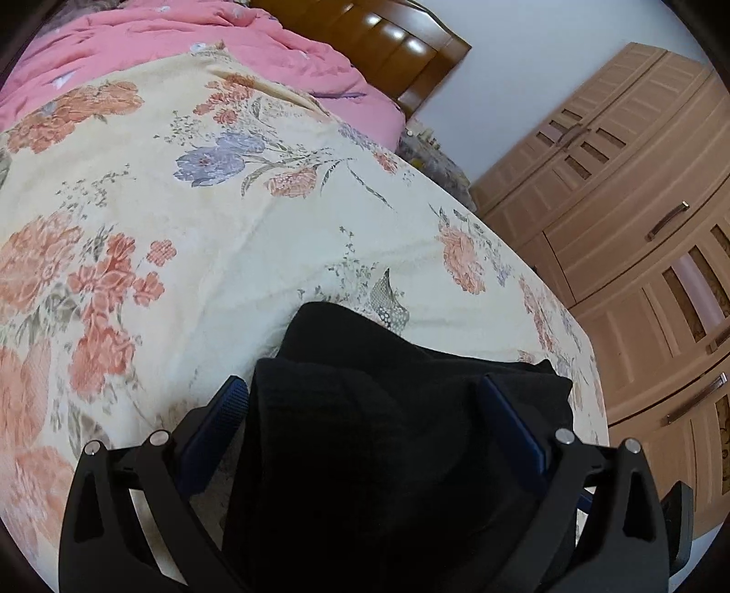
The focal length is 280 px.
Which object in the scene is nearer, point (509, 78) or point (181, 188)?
point (181, 188)

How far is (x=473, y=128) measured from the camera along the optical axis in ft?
4.53

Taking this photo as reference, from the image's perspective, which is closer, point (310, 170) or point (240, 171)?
point (240, 171)

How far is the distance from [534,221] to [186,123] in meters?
1.25

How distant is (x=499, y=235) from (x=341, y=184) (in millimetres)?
1172

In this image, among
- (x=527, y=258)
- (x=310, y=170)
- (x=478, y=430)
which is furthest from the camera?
(x=527, y=258)

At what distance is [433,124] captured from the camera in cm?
141.8

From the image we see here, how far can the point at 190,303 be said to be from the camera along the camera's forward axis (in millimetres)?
129

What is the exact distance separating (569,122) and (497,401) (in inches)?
66.48

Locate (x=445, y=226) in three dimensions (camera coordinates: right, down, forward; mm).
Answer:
(104, -93, 338)

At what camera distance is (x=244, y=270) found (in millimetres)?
157

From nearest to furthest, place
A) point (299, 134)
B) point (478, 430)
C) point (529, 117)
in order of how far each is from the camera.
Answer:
point (478, 430) → point (299, 134) → point (529, 117)

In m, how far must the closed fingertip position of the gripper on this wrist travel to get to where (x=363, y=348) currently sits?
0.02

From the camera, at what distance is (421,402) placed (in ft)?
0.41

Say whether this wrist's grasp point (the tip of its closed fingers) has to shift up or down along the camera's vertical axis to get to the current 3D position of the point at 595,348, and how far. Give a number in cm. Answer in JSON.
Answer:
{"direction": "down", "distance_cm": 10.1}

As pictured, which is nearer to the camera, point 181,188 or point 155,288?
point 155,288

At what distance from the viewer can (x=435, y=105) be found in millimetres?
1320

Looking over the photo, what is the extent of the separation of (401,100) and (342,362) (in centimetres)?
156.1

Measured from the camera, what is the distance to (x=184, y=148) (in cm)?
18.1

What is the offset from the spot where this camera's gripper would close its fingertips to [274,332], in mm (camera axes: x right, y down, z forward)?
(-48, -17, 17)

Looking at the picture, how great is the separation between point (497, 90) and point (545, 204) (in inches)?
31.87

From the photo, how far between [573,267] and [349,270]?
92.3cm

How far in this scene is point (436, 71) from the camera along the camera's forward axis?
109.1 centimetres

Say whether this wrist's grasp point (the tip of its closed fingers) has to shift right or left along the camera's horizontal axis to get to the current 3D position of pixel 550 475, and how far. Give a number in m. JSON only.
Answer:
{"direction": "right", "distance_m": 0.050}

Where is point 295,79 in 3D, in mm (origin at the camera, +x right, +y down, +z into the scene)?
(-184, -596, 571)

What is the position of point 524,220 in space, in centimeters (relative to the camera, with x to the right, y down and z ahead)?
(72.4, -36.3, 108.8)

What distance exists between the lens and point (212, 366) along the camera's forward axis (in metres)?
0.12
